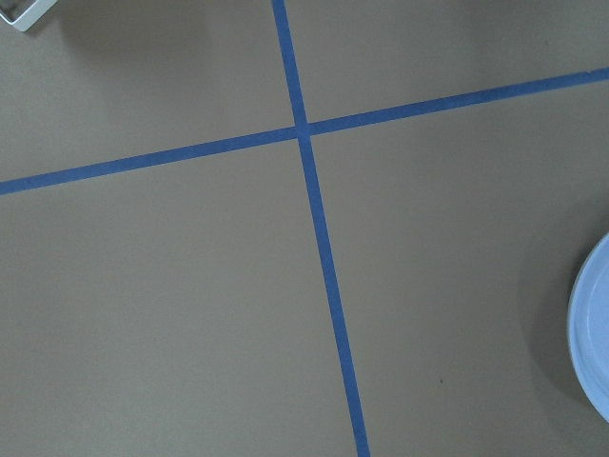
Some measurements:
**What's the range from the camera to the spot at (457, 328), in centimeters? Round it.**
Depth: 35 centimeters.

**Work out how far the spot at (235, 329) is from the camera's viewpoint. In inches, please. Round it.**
About 14 inches.

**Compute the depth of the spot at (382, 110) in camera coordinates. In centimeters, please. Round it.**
Roughly 35 centimeters from the viewpoint.

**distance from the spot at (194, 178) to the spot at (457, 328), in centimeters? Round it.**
Looks like 24 centimeters.

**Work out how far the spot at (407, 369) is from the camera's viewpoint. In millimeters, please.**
Approximately 353 millimeters.

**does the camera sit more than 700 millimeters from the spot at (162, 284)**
No

